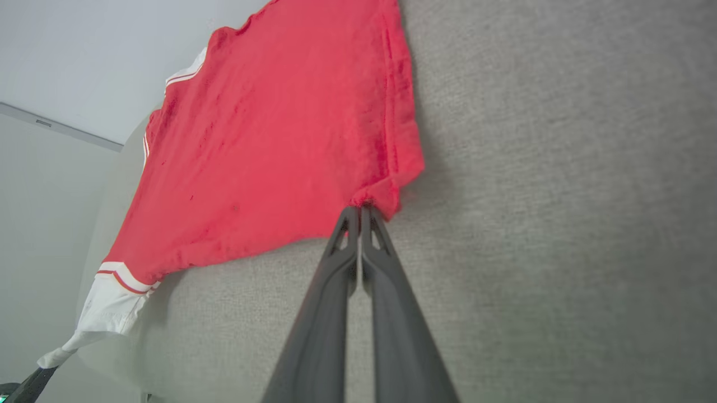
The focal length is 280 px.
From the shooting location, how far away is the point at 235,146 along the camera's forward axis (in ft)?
0.87

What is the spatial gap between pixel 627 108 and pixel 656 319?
8.5 cm

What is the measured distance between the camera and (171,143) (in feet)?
1.20

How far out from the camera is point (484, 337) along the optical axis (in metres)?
0.12

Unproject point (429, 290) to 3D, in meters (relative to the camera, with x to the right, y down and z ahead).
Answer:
(0.038, 0.047, 0.141)

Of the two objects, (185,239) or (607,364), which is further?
(185,239)

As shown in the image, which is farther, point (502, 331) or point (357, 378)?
point (357, 378)

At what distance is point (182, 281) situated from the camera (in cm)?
27.7

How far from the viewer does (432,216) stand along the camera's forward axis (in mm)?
147

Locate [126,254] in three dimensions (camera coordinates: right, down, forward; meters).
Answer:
(-0.277, 0.067, 0.321)

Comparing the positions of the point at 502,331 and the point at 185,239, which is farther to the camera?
the point at 185,239

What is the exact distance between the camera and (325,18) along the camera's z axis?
0.783 feet

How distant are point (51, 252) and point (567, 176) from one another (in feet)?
3.84

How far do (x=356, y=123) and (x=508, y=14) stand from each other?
105mm

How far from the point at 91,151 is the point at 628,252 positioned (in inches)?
51.69

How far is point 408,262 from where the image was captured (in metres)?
0.15

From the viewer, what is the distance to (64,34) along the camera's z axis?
54.6 centimetres

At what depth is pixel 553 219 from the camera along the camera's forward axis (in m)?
0.12

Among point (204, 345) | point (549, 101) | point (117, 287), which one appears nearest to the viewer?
point (549, 101)

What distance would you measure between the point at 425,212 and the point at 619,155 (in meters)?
0.09

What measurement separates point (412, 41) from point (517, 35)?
0.07 meters

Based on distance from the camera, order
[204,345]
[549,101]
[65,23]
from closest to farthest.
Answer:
[549,101] → [204,345] → [65,23]

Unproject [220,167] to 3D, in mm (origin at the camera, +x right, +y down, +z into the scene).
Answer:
(-135, -32, 270)
